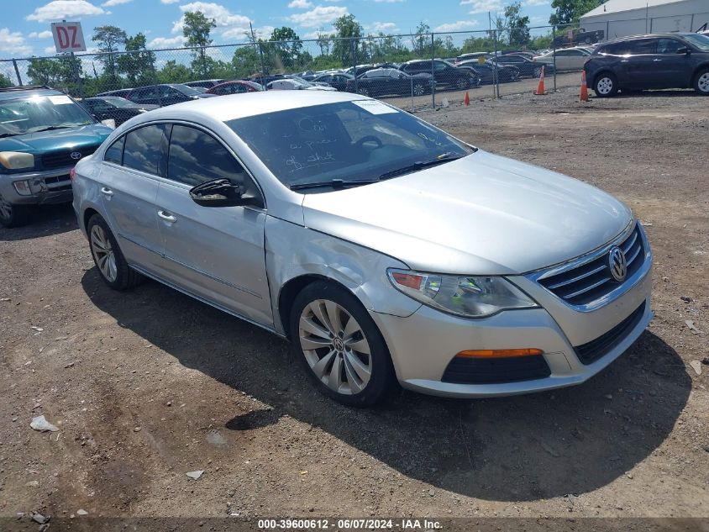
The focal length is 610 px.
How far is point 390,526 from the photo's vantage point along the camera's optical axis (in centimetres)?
267

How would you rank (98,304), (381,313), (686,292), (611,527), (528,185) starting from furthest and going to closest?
(98,304), (686,292), (528,185), (381,313), (611,527)

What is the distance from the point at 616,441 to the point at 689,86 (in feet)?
55.2

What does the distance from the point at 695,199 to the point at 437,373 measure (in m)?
5.22

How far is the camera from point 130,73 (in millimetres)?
15660

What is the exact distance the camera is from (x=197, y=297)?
446 centimetres

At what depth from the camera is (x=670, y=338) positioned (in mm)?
3970

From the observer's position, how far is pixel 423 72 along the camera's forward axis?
2492 cm

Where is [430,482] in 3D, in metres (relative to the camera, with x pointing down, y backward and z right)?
(1.02, -2.89, 0.36)

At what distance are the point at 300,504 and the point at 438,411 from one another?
3.15 feet

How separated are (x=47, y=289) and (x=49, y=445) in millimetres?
2916

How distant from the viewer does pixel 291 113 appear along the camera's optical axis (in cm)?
426

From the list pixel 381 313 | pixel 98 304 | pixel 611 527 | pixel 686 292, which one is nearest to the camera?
pixel 611 527

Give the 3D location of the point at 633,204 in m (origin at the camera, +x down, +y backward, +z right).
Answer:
(-0.68, -6.80, 3.09)

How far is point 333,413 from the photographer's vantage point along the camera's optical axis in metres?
3.48

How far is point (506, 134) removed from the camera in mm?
12877

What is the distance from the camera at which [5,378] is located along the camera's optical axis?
4.28 meters

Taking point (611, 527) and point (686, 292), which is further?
point (686, 292)

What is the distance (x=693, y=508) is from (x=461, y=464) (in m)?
1.00

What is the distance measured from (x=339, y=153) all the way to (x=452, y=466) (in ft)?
6.88

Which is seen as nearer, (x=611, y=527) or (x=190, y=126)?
(x=611, y=527)

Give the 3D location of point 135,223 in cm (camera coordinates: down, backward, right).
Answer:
(-33, -482, -172)

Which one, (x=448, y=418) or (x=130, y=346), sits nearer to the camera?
(x=448, y=418)
